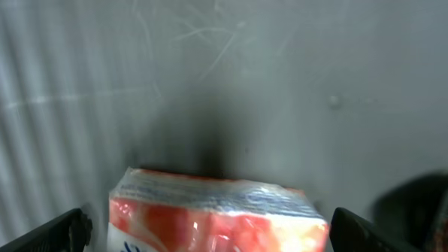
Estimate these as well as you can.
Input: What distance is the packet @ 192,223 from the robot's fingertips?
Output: 1.0 centimeters
